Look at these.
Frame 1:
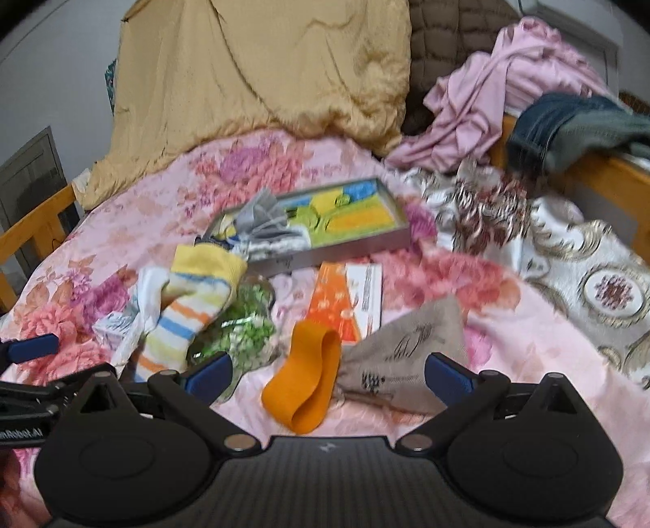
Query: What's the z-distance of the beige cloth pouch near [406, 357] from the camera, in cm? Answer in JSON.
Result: {"estimate_cm": 23}
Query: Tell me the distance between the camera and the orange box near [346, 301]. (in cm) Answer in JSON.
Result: {"estimate_cm": 33}
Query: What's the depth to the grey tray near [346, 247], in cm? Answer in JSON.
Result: {"estimate_cm": 42}
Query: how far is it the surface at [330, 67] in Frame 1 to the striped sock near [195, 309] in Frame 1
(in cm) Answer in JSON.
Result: {"estimate_cm": 92}
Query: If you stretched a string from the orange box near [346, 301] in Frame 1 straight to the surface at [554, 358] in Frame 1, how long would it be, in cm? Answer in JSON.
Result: {"estimate_cm": 22}
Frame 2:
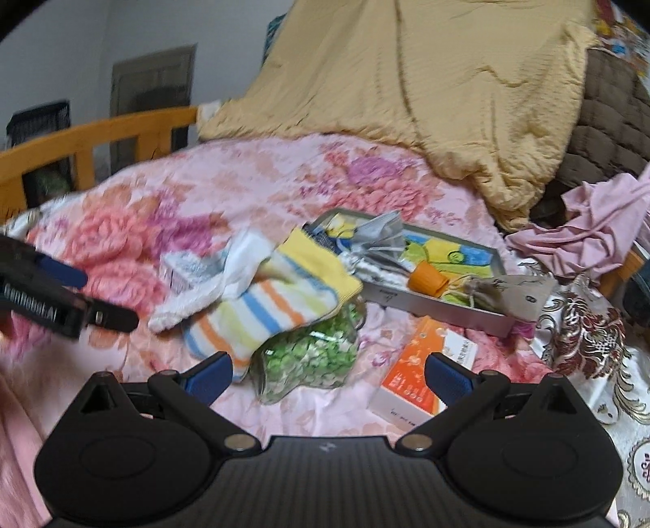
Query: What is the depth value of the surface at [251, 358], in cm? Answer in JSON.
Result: {"estimate_cm": 26}
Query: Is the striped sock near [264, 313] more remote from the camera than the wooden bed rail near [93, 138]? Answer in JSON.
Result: {"estimate": false}
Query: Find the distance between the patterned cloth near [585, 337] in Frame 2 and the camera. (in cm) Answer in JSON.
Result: {"estimate_cm": 29}
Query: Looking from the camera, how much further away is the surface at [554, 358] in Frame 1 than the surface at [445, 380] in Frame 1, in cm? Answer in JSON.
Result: {"estimate_cm": 10}
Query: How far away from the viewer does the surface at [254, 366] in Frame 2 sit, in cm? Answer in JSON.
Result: {"estimate_cm": 27}
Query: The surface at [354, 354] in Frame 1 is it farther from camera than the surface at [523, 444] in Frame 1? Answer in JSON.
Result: {"estimate": true}
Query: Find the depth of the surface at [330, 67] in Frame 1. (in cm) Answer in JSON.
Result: {"estimate_cm": 81}
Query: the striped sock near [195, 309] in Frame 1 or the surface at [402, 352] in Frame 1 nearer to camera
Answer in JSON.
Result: {"estimate": "surface at [402, 352] in Frame 1"}
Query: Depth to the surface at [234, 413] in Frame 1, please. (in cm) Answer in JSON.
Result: {"estimate_cm": 28}
